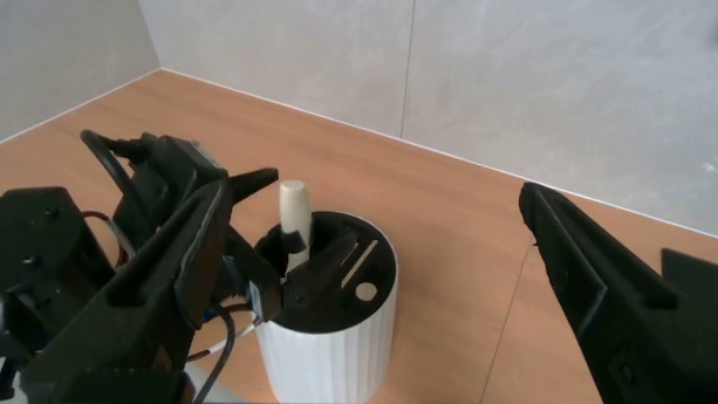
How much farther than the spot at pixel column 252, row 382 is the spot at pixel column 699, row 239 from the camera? 7.9 inches.
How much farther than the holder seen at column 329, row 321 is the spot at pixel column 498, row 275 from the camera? 11.6 inches.
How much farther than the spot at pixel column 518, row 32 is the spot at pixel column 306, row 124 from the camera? 13.1 inches.
